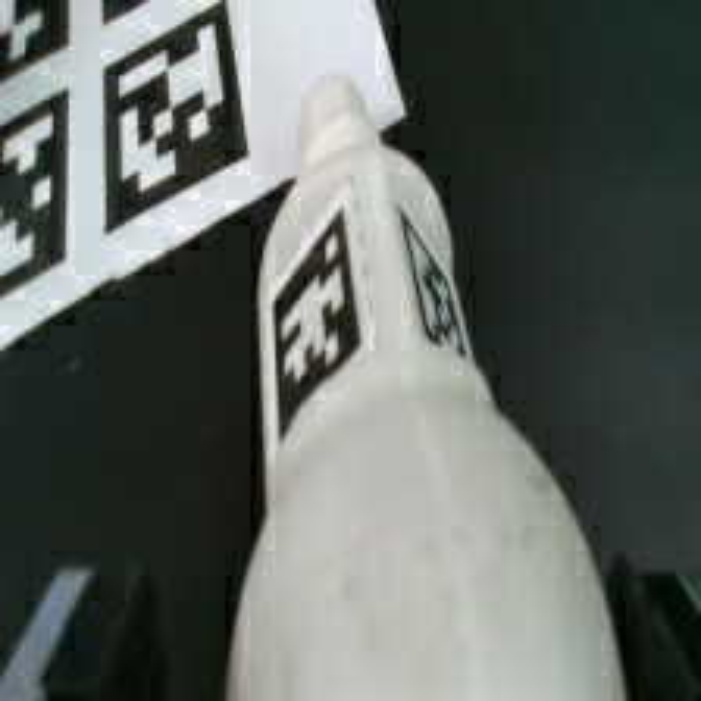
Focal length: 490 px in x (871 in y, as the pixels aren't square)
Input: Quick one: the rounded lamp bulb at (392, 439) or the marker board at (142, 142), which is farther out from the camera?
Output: the marker board
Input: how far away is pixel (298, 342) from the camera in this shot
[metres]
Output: 0.076 metres
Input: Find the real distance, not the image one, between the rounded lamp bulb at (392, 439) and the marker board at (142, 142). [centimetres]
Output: 13.6 centimetres
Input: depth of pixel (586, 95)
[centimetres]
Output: 14.9 centimetres
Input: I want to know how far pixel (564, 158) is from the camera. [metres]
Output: 0.144 metres
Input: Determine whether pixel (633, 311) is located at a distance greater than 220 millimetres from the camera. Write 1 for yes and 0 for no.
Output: 0
